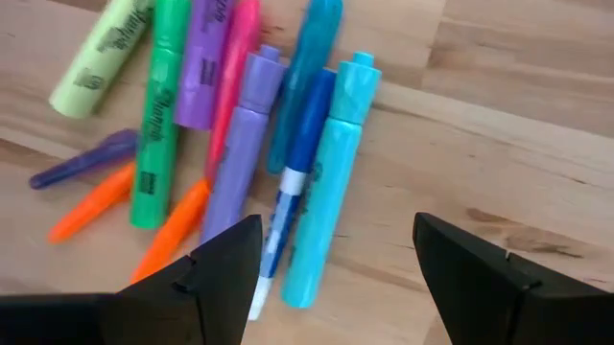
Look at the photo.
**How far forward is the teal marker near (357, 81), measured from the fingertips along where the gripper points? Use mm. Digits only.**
37

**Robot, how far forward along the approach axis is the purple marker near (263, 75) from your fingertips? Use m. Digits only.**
0.048

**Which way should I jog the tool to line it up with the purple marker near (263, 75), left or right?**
left

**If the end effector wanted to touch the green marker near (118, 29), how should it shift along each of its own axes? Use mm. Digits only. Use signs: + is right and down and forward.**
-106, -68, 70

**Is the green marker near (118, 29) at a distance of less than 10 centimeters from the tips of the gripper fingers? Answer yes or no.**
No

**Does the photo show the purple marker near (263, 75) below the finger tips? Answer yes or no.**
No

